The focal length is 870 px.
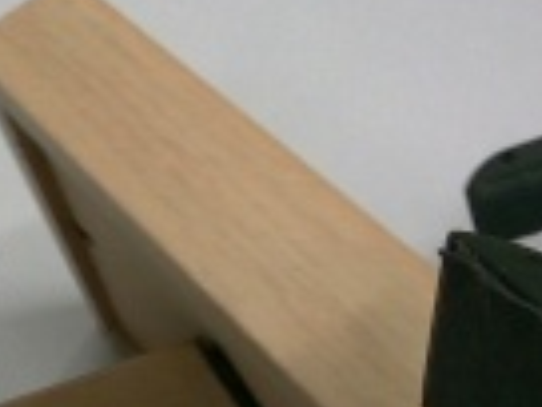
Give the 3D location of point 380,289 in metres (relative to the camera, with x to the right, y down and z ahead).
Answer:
(0.016, 0.013, 0.135)

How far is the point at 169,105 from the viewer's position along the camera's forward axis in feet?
0.50

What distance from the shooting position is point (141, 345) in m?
0.24

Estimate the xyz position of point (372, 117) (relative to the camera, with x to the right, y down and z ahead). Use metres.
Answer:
(0.041, -0.036, 0.386)

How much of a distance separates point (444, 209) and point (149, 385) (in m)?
0.20

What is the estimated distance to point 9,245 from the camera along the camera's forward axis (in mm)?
276

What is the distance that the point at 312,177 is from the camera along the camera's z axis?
14.6 centimetres

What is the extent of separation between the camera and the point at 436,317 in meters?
0.10

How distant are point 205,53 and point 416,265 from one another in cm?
27.3

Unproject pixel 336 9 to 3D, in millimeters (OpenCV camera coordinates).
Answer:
(31, -97, 455)

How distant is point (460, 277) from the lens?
9.5 centimetres

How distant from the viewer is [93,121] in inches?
5.97

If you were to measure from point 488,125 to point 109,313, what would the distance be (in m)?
0.22

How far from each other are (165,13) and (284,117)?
88 millimetres

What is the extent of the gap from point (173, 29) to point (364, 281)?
11.41 inches

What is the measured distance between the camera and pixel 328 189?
5.69 inches

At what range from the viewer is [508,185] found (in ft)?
0.66

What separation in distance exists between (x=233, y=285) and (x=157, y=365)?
1.89 inches
